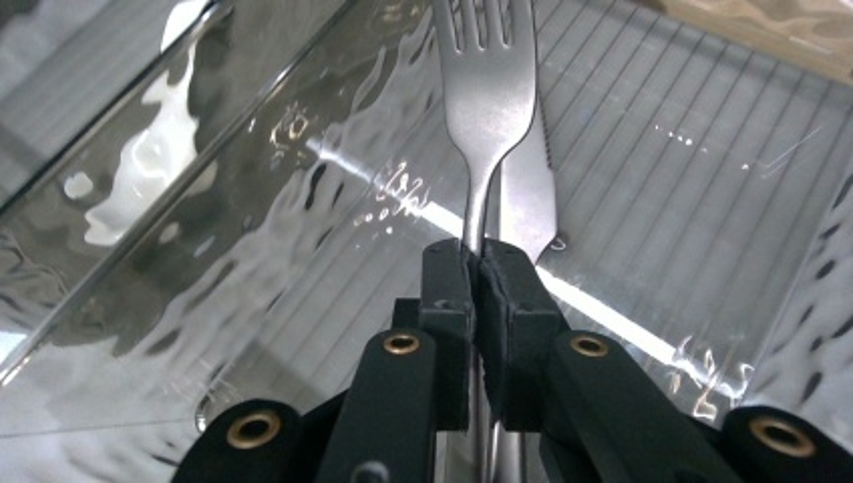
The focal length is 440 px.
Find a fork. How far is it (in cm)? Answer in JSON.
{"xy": [487, 55], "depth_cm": 10.9}
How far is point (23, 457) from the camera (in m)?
0.092
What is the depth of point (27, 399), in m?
0.092
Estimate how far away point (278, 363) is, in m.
0.156
